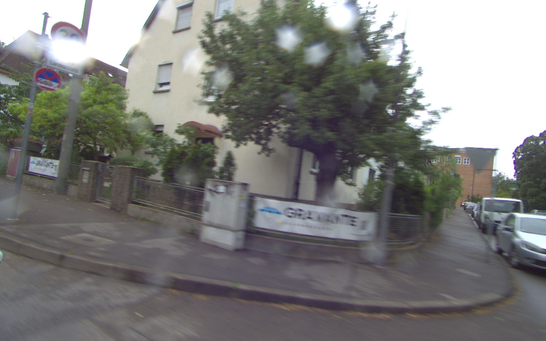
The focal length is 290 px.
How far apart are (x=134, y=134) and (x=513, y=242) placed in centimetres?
1273

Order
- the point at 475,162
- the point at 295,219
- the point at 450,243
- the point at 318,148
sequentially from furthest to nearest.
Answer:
the point at 450,243 > the point at 475,162 > the point at 318,148 > the point at 295,219

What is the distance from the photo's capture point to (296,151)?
9.77 metres

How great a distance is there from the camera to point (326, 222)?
5.43 m

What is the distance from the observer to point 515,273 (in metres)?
7.19

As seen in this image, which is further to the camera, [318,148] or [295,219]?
[318,148]

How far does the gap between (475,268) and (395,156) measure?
3501mm

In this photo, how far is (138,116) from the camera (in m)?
13.6

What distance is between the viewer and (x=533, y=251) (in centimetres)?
734

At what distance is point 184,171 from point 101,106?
5483 mm

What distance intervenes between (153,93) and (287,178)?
8278 mm

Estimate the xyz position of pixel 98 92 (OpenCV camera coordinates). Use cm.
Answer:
(-656, -281, 1120)

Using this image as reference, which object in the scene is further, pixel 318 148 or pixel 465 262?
pixel 465 262

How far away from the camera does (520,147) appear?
57245 millimetres

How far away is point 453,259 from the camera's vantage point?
7357 millimetres

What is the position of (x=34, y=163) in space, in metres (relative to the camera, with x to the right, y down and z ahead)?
(-9.02, -0.24, 11.27)

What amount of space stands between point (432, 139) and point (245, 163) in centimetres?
595

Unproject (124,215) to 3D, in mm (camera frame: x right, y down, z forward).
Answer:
(-3700, 1085, 7333)

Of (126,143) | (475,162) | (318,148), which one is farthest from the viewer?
(126,143)

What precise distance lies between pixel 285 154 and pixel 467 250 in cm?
665

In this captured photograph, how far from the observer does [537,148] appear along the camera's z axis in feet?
179

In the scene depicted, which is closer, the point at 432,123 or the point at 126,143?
the point at 432,123

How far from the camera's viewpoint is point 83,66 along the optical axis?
5.96 meters
